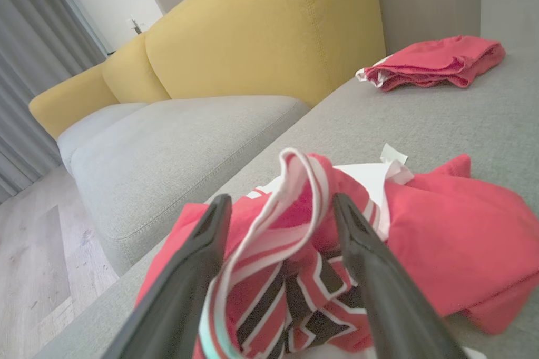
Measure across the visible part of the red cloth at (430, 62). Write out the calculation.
Real size ≈ 17.3 cm
Opposite edges: (374, 65), (501, 60)
Size in pixels = √((501 - 374)² + (65 - 60)²) = 127 px
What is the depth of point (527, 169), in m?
0.197
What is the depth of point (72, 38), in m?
2.607
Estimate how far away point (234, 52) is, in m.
0.785
